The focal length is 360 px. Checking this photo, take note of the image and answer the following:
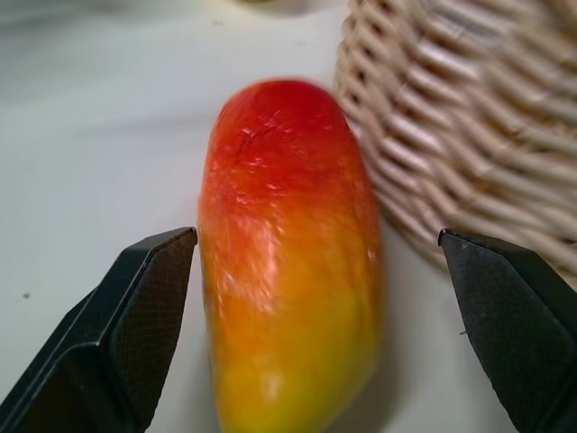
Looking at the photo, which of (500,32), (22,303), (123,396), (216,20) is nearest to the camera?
(123,396)

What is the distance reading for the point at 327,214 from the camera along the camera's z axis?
82 mm

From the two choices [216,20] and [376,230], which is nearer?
[376,230]

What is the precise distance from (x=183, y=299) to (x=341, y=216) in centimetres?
4.4

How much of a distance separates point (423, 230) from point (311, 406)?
8.1 centimetres

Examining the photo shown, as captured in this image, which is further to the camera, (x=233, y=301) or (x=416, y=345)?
(x=416, y=345)

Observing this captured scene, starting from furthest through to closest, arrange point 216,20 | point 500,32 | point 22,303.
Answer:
point 216,20
point 22,303
point 500,32

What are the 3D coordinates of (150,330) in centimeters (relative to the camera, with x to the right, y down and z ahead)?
(-2.7, 2.3, 7.0)

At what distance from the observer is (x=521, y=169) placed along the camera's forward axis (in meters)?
0.097

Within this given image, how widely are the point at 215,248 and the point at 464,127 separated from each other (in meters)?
0.078

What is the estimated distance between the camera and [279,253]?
77 mm

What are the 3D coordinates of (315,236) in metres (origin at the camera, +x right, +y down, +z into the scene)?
(0.007, 0.005, 0.079)

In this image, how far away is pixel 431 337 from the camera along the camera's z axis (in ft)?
0.343

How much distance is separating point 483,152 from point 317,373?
0.252 feet

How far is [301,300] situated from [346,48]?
110mm

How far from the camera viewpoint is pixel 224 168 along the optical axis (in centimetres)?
9.6

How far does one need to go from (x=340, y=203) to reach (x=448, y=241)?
0.109 feet

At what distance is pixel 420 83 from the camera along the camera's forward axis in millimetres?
106

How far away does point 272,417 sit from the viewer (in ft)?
0.227

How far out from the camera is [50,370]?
5.3 cm

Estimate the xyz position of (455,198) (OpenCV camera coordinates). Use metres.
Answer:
(0.056, -0.006, 0.116)

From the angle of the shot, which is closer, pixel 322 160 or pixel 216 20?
pixel 322 160

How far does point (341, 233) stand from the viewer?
81 mm
